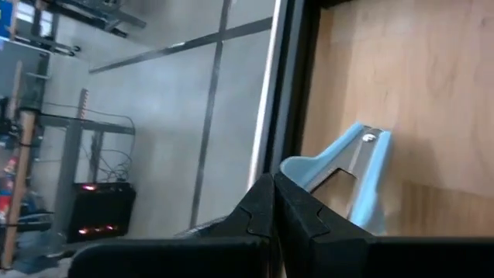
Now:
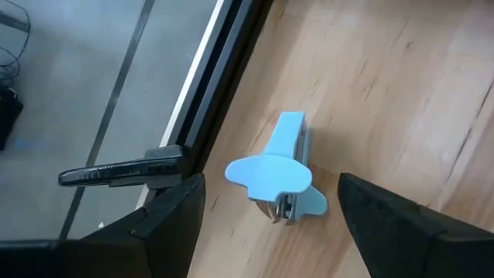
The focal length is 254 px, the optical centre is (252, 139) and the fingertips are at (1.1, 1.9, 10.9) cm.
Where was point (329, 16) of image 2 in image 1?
[378, 30]
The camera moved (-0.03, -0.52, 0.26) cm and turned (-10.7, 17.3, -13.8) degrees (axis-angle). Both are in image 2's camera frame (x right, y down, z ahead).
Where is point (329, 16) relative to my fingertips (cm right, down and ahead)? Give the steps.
Same point in image 1: (378, 30)
Lens distortion: small
Corrected for the turn = (378, 30) rotated by (10.7, -17.3, 13.8) degrees = (326, 10)
Disparity in y = 10 - 16 = -6 px, too small to triangulate
Estimated depth ≈ 13.9 cm
Right of the camera = (x - centre x) * depth / focal length = (329 - 252) * 13.9 / 254 = 4.2 cm
Down from the camera = (y - centre y) * depth / focal length = (16 - 139) * 13.9 / 254 = -6.7 cm
From the fingertips = (right, down, depth) - fingertips = (4.2, -6.7, 13.9) - (1.1, 1.9, 10.9) = (3.1, -8.6, 3.0) cm
Between the fingers? no
